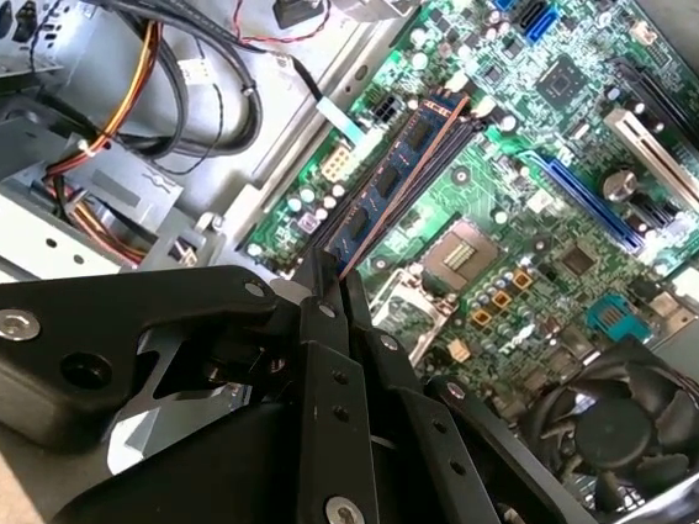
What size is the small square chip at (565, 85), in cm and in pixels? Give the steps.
True size ~ 2.2 cm
Opposite edges: (549, 70), (576, 96)
Size in pixels = sqrt((576 - 549)**2 + (96 - 70)**2) = 37 px
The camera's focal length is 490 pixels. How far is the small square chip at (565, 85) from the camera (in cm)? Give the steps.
Depth = focal length * true size / size in pixels = 490 * 2.2 / 37 = 29.1 cm
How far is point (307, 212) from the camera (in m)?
0.304
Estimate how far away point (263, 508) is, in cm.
6.7
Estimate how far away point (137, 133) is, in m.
0.290
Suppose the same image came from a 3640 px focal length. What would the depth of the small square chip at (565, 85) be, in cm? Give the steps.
Depth = focal length * true size / size in pixels = 3640 * 2.2 / 37 = 216.4 cm
